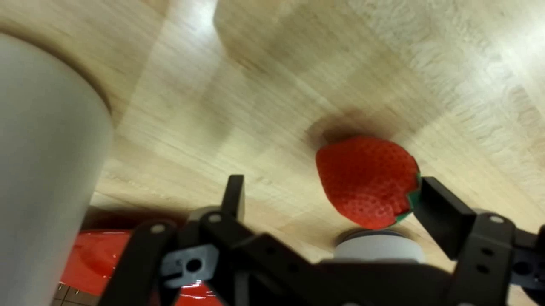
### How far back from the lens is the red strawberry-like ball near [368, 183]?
5.4 in

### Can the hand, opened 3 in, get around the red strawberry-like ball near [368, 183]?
yes

